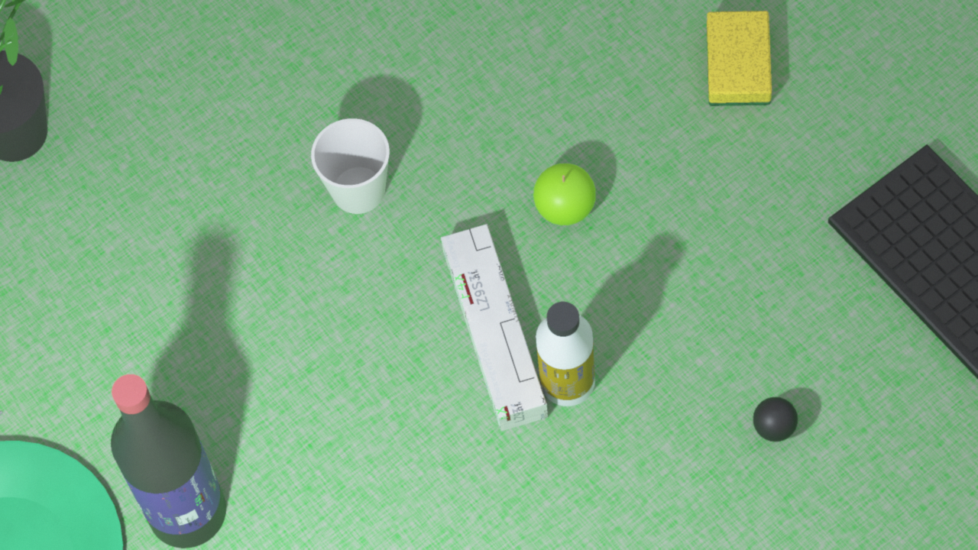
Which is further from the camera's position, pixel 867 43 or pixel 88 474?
pixel 867 43

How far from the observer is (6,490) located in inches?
96.75

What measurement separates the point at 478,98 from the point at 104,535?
1.936 ft

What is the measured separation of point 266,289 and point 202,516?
269 mm

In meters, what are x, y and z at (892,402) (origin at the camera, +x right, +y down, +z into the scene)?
(0.388, 0.122, 2.451)

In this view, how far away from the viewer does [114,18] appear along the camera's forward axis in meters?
2.68

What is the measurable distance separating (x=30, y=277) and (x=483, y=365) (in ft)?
1.55

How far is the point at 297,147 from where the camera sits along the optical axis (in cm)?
260.6

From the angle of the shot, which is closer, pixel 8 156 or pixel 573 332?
pixel 573 332

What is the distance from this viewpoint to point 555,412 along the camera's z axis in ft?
8.09

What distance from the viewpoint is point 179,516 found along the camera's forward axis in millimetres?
2351

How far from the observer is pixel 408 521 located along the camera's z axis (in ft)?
7.96

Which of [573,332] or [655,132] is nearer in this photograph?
[573,332]

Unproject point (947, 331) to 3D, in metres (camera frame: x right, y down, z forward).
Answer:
(0.443, 0.055, 2.463)

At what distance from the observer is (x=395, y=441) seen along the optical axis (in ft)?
8.08

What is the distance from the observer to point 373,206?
256.4 centimetres

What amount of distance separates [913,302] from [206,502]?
70.8cm

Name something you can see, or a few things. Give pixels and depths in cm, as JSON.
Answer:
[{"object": "bottle", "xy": [565, 355], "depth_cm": 236.5}]
